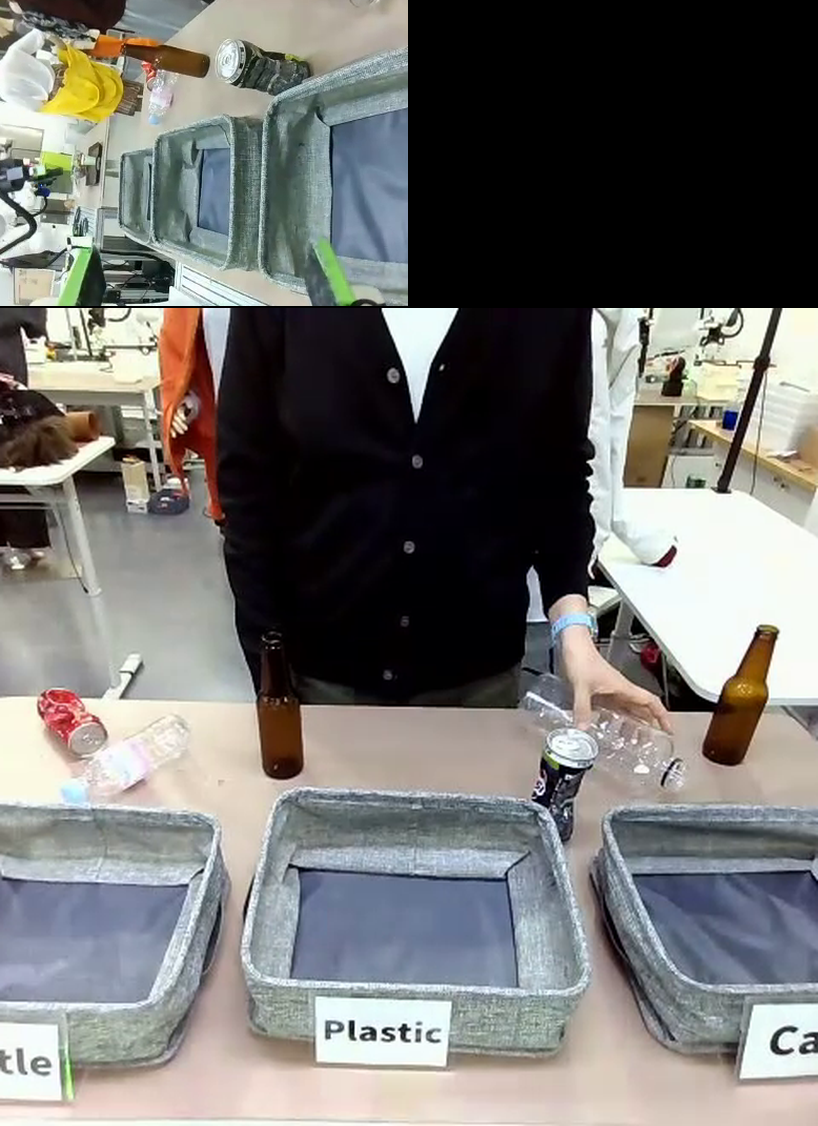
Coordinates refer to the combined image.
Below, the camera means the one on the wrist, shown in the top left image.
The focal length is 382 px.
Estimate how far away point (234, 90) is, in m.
0.701
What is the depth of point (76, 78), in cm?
239.1
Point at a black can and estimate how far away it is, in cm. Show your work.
Position in the image: (256, 65)
Edge pixels: (256, 90), (267, 51)
Size in pixels = √((267 − 256)² + (90 − 51)²) = 41 px
Actual size ≈ 5.2 cm
Distance = focal length × actual size ÷ size in pixels = 382 × 5.2 ÷ 41 = 48.4 cm
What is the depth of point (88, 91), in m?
2.427
